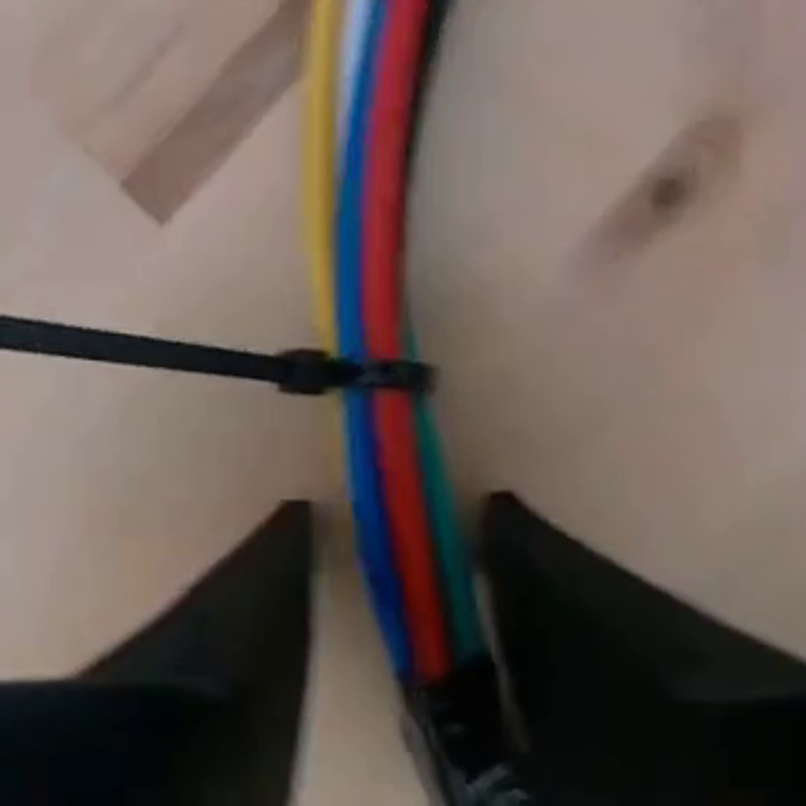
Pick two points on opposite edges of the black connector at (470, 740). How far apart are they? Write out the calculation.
True size ≈ 1.3 cm
Edges: (415, 757), (507, 730)
Size in the image = sqrt((507 - 415)^2 + (757 - 730)^2) = 96 px
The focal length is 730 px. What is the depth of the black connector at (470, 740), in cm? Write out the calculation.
Distance from the camera = focal length * true size / size in the image = 730 * 1.3 / 96 = 9.9 cm
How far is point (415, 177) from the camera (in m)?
0.093
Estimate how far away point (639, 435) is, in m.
0.097
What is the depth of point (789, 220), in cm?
9.3
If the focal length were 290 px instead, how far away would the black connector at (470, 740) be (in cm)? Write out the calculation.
Distance from the camera = focal length * true size / size in the image = 290 * 1.3 / 96 = 3.9 cm
